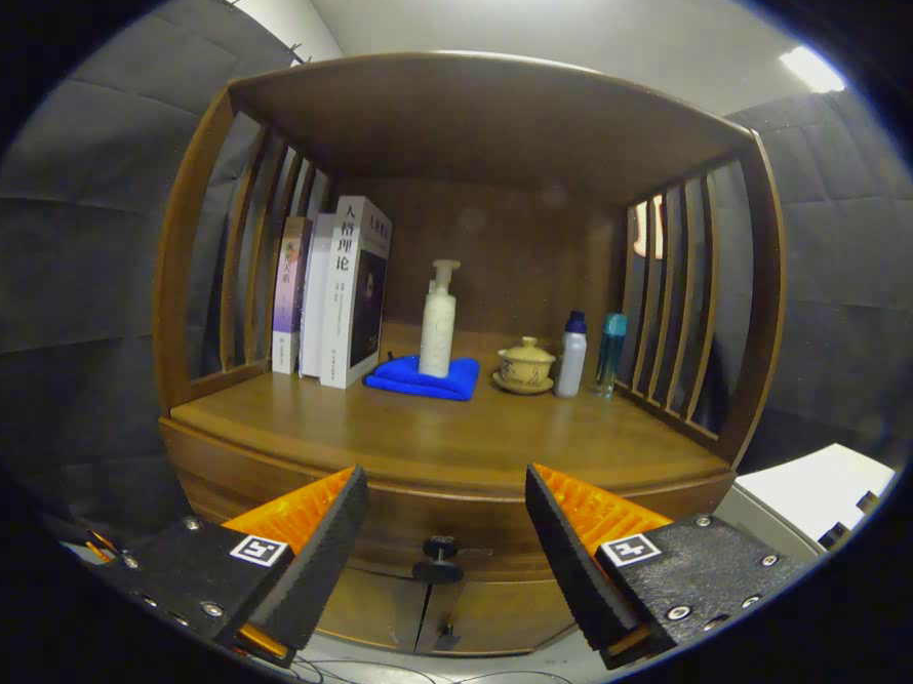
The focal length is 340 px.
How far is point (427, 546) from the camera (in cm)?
19.8
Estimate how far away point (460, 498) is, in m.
0.204
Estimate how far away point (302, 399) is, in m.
0.337
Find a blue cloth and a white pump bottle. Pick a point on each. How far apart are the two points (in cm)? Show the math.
Blue cloth: at (398, 378), depth ~ 41.4 cm
White pump bottle: at (439, 304), depth ~ 44.7 cm
Gap across the image ~ 12.1 cm
Depth gap = 44.7 - 41.4 = 3.3 cm
Distance = sqrt(gap across the image**2 + depth gap**2) = sqrt(12.1**2 + 3.3**2) = 12.5 cm
